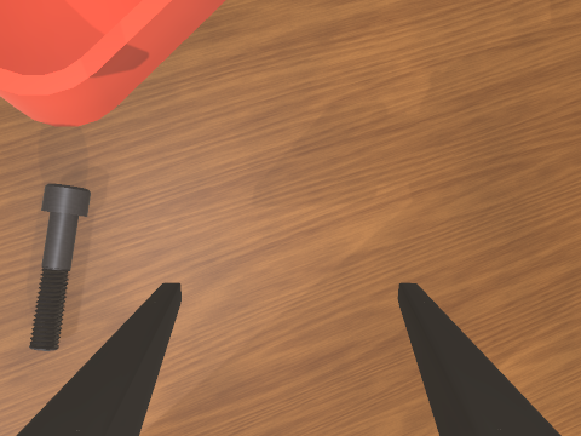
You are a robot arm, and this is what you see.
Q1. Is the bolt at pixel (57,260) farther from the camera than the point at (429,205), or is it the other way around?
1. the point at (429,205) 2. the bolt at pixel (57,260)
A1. 1.

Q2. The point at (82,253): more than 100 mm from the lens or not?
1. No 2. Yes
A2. 2.

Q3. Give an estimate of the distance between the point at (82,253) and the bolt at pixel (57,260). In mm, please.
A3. 14 mm

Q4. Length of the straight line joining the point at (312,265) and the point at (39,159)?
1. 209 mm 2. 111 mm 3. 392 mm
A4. 2.

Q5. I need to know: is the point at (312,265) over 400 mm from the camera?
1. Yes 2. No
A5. 2.

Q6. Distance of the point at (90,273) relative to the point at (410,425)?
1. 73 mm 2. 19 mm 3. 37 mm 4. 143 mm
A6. 4.

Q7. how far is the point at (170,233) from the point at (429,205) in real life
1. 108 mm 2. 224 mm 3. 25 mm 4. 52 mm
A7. 1.

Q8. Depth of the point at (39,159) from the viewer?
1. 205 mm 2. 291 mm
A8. 1.

